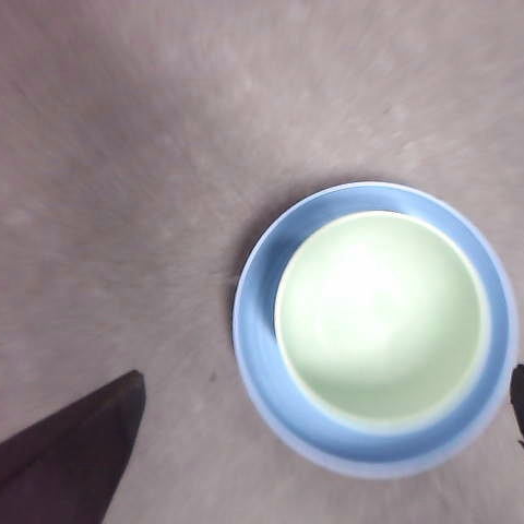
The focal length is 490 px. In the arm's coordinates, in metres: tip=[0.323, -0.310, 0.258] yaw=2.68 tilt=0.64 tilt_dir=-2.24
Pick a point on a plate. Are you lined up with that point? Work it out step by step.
Plate: pixel (259, 329)
Spot straight below the gripper: (282, 391)
Error right in the image ≈ -0.017 m
Error up in the image ≈ 0.041 m
Image right, in the arm's axes = (cos(yaw), sin(yaw)) = (cos(2.68), sin(2.68)) = (-0.895, 0.445)
Image up, in the arm's axes = (-sin(yaw), cos(yaw)) = (-0.445, -0.895)
Move = error right * image right + error up * image up = -0.017 * (-0.895, 0.445) + 0.041 * (-0.445, -0.895) = (-0.003, -0.044) m
Target = tip + move = (0.323, -0.310) + (-0.003, -0.044) = (0.320, -0.354) m
Length of the move = sqrt((-0.003)^2 + (-0.044)^2) = 0.044 m
Lined up (within 0.02 m)? 0.044 >= 0.02, so no
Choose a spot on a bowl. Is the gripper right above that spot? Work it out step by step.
Bowl: pixel (379, 317)
Spot straight below the gripper: (282, 391)
Error right in the image ≈ 0.070 m
Error up in the image ≈ 0.052 m
Image right, in the arm's axes = (cos(yaw), sin(yaw)) = (cos(2.68), sin(2.68)) = (-0.895, 0.445)
Image up, in the arm's axes = (-sin(yaw), cos(yaw)) = (-0.445, -0.895)
Move = error right * image right + error up * image up = 0.070 * (-0.895, 0.445) + 0.052 * (-0.445, -0.895) = (-0.086, -0.015) m
Target = tip + move = (0.323, -0.310) + (-0.086, -0.015) = (0.237, -0.325) m
Length of the move = sqrt((-0.086)^2 + (-0.015)^2) = 0.087 m
Lined up (within 0.02 m)? 0.087 >= 0.02, so no
